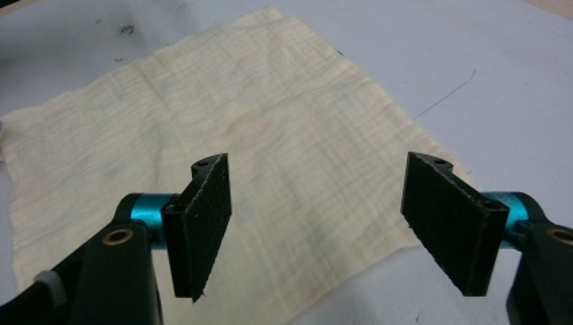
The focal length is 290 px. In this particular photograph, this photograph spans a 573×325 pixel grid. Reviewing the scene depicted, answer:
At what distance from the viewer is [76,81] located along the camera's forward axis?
0.301 metres

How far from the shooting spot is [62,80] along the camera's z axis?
0.305m

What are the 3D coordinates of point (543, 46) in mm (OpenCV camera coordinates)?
(216, -96, 244)

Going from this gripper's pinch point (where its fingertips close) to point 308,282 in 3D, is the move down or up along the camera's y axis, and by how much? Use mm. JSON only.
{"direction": "down", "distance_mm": 62}

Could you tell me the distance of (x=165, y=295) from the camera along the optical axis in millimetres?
174

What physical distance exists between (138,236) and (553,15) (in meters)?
0.369

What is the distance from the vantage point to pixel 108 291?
4.9 cm

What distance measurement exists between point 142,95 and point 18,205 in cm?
13.0

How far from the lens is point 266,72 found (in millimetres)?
271

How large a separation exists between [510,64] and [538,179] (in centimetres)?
10.9

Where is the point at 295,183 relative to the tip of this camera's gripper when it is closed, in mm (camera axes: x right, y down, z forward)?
(-2, 8, 92)

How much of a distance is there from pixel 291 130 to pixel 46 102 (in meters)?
0.252

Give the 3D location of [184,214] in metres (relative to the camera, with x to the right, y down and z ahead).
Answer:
(-0.024, 0.012, 0.068)

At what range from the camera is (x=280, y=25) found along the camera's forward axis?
1.013 feet

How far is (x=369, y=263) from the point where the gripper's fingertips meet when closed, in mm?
87

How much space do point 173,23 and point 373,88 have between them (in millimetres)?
244

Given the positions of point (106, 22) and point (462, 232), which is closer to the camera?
point (462, 232)

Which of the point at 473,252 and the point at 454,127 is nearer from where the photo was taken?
the point at 473,252

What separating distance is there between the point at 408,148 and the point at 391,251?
76 millimetres

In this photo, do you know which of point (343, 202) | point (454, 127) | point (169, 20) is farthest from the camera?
point (169, 20)

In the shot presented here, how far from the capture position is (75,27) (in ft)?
1.189

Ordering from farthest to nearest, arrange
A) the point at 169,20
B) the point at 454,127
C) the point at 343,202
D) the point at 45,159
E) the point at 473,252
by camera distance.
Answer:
the point at 169,20
the point at 45,159
the point at 454,127
the point at 343,202
the point at 473,252

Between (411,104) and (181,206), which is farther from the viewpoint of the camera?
(411,104)

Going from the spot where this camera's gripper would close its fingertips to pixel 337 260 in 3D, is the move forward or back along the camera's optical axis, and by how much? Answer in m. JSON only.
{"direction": "forward", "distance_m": 0.060}

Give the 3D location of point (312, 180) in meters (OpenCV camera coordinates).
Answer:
(0.018, 0.013, 0.203)

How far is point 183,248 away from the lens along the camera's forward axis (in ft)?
0.222

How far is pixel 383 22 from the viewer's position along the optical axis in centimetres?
29.0
